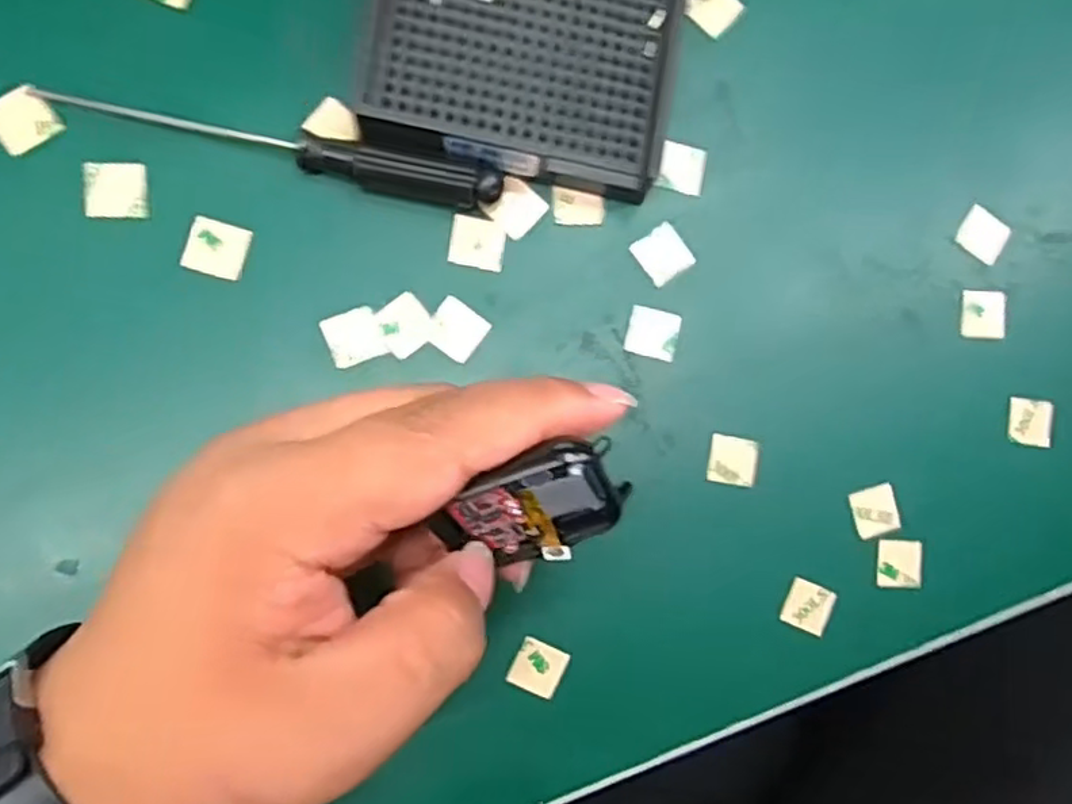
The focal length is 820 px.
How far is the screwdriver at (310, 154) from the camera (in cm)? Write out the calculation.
Edge pixels: (33, 91), (503, 190)
Physical span across the line of sight ~ 13.9 cm
Apparent span = sqrt((503 - 33)**2 + (190 - 91)**2) = 480 px
Distance = focal length * physical span / apparent span = 820 * 13.9 / 480 = 23.7 cm
